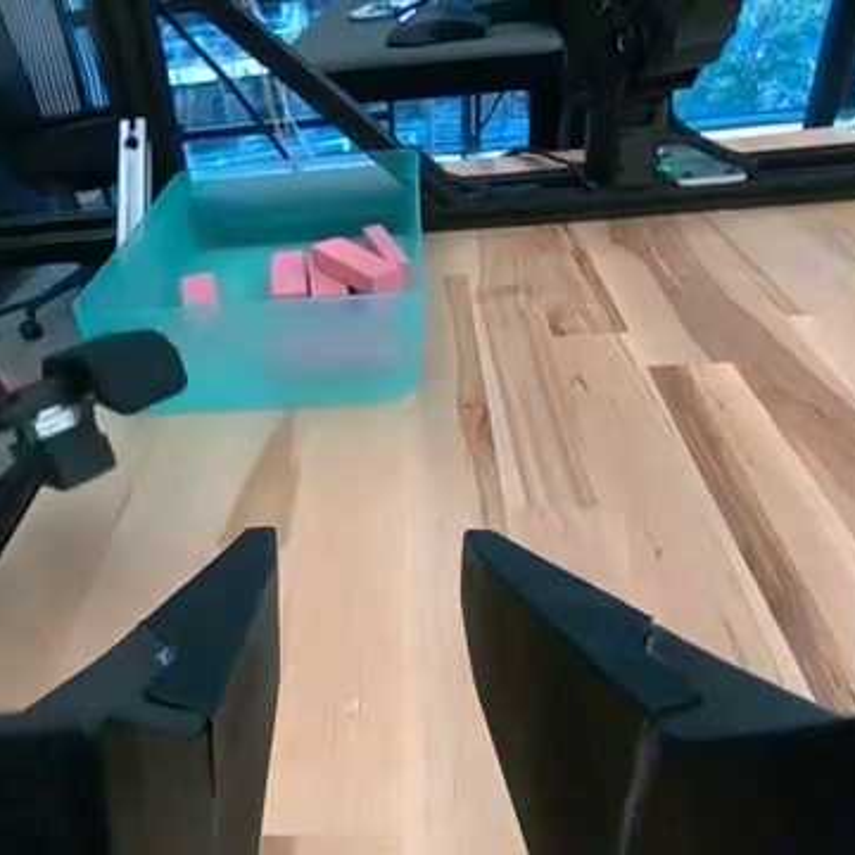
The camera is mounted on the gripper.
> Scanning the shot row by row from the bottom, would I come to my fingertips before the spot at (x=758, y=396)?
Yep.
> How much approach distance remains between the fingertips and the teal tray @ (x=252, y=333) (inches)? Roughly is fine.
About 11 in.
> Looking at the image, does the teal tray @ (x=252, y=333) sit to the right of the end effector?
Nope.
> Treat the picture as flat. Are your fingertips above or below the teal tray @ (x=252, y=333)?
Below.
